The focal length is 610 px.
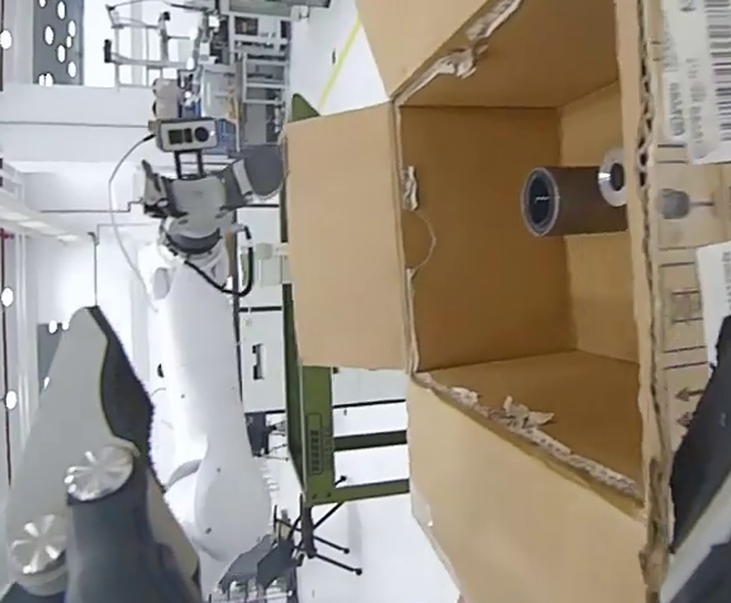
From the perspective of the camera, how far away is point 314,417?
1.062 m

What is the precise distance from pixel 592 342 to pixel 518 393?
0.146 m

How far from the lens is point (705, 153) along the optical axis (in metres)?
0.203

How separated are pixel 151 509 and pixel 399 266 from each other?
42.4 cm

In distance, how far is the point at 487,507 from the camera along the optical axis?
0.366 metres

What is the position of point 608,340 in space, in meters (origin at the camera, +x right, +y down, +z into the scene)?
(0.196, 0.032, 0.478)

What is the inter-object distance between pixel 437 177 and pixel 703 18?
0.305m

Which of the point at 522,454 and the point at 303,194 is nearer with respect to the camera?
the point at 522,454

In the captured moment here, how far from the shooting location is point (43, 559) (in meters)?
0.082

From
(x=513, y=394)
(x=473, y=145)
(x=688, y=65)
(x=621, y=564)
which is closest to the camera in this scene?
(x=688, y=65)

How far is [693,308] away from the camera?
0.679ft

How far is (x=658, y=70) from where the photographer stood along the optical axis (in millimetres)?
197

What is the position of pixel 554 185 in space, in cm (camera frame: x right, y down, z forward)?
(13.1, -8.3, 41.4)

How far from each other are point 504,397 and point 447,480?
9.0 centimetres

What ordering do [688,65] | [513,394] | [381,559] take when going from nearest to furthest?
1. [688,65]
2. [513,394]
3. [381,559]

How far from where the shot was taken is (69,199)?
6.972 metres

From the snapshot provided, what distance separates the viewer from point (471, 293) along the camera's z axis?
511 millimetres

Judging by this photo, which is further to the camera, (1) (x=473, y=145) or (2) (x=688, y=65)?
(1) (x=473, y=145)

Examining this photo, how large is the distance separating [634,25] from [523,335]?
0.355 m

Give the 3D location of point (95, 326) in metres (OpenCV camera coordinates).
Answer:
(-0.048, 0.004, 0.114)

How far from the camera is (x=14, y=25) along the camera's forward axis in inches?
252.31

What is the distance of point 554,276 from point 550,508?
27.9 centimetres

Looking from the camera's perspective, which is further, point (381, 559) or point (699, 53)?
point (381, 559)
